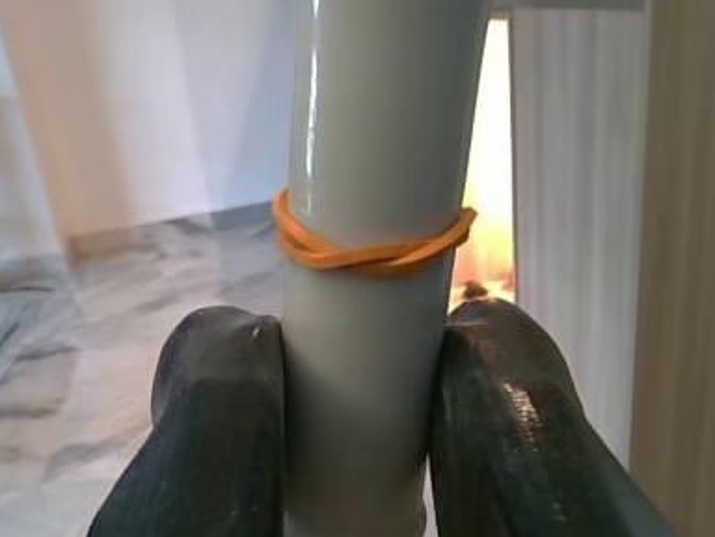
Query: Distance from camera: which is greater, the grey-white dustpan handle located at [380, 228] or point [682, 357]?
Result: point [682, 357]
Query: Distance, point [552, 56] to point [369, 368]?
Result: 1.180 metres
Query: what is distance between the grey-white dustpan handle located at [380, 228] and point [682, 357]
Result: 1.056 metres
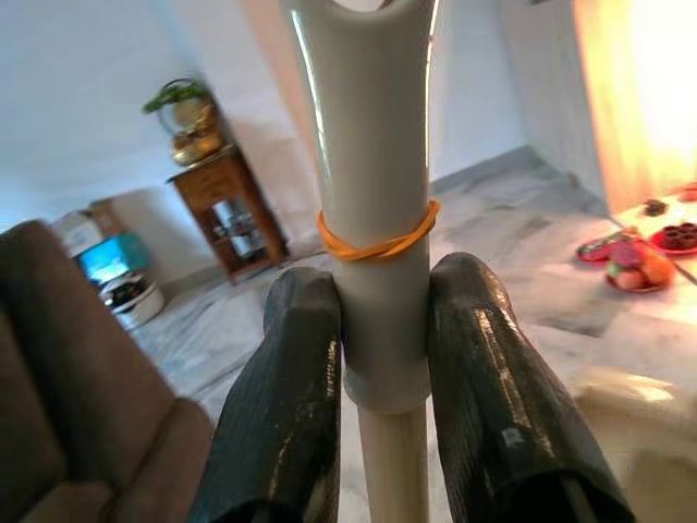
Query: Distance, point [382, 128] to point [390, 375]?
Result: 0.052 metres
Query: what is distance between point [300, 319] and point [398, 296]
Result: 0.020 metres
